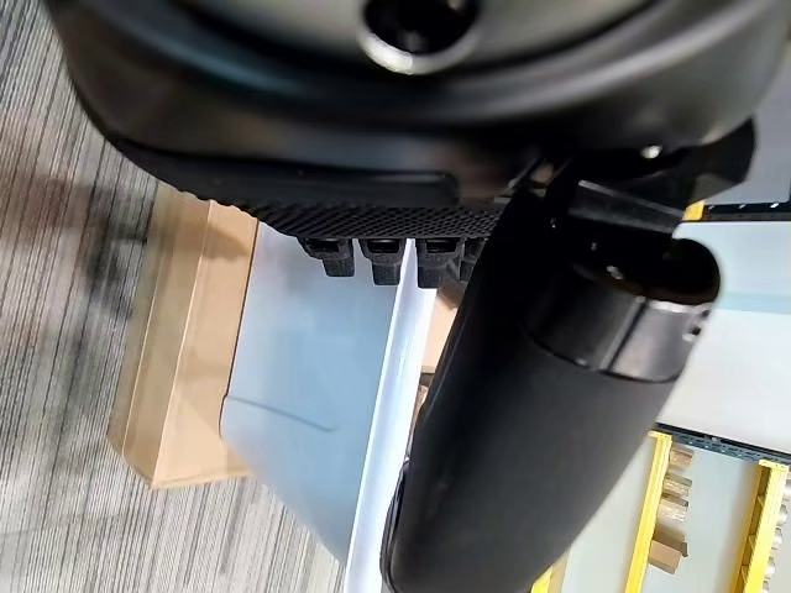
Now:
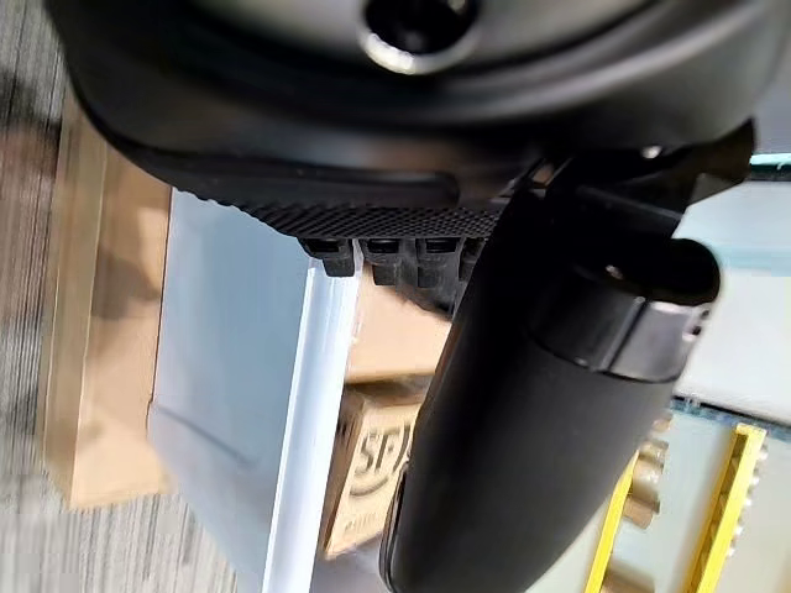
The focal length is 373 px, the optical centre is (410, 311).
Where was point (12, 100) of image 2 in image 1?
hidden
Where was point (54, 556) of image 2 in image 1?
[108, 551]
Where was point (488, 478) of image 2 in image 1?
on the gripper
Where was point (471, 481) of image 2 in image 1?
on the gripper
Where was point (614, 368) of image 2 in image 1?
on the gripper
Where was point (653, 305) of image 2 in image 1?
on the gripper
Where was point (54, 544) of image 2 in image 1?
[110, 538]
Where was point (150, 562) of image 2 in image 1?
[190, 568]
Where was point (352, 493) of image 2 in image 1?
hidden
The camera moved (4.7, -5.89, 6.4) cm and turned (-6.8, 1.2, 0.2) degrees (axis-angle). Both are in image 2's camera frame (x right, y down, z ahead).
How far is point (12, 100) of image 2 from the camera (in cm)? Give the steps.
Same point in image 1: hidden, so can't triangulate
Depth by eye ≈ 41.4 cm
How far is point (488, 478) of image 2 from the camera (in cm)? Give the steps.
Same point in image 1: it moves with the camera, so can't triangulate
Depth by eye ≈ 6.8 cm
